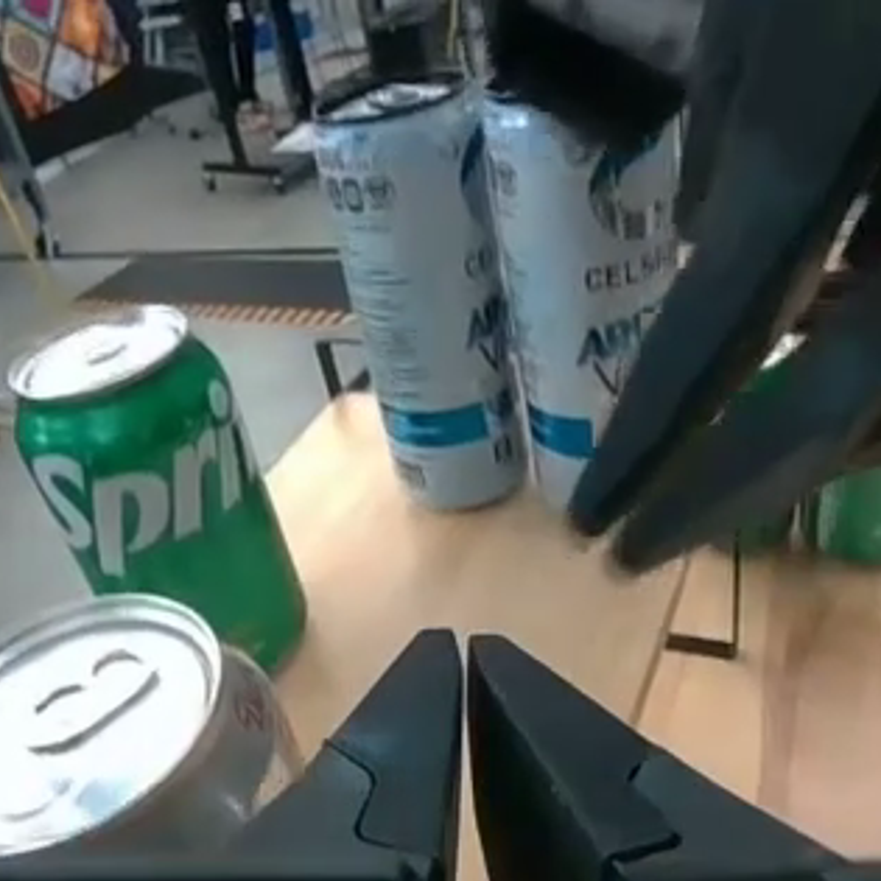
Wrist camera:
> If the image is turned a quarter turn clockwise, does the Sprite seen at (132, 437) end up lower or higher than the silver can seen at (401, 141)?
Higher.
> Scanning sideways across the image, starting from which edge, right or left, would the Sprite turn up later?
Right.
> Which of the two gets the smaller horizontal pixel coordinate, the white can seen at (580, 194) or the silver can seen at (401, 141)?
The silver can.
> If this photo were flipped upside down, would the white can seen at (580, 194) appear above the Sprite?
No.
